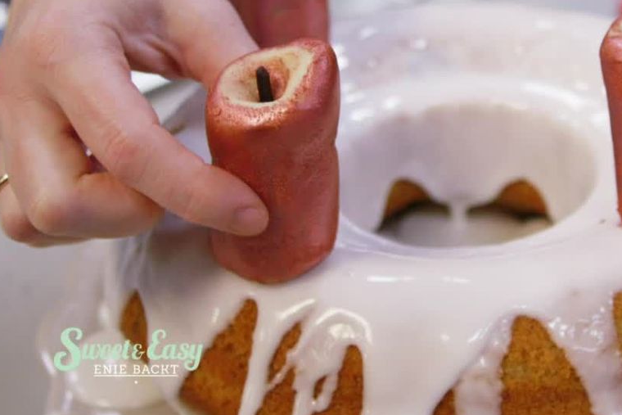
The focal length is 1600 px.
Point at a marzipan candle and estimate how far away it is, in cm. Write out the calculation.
Location: (280, 155)
Edge pixels: (280, 47), (280, 281)
Size in the image = 281 - 47 = 234 px
Real size: about 7.5 cm
Distance = focal length * real size / size in the image = 1600 * 7.5 / 234 = 51.3 cm
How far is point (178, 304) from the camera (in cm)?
55.6
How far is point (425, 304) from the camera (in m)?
0.528
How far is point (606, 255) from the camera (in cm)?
53.8
